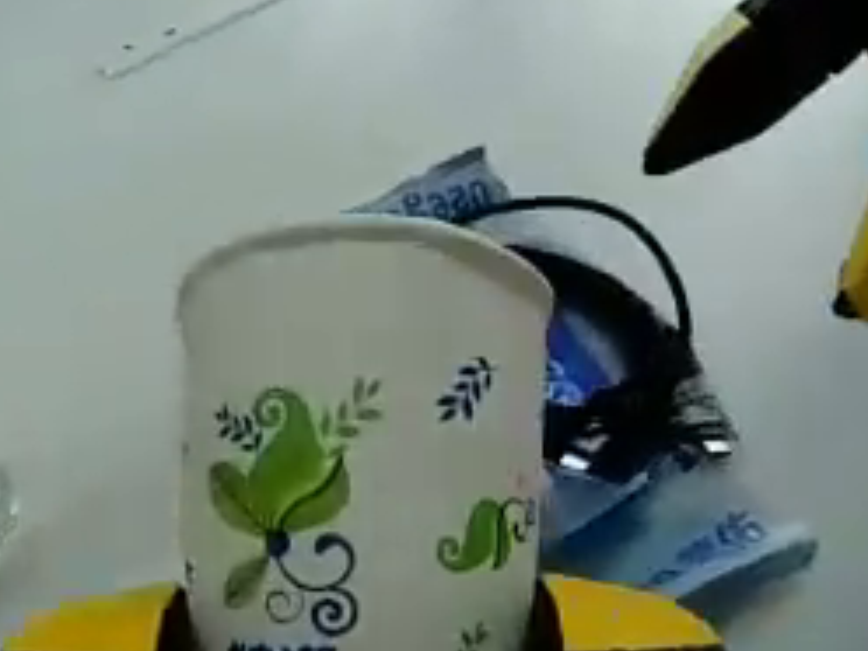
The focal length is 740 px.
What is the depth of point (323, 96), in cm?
42.9
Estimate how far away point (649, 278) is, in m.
0.284
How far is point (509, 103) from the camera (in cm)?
39.2
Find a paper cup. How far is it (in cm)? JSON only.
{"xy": [358, 533], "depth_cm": 9.1}
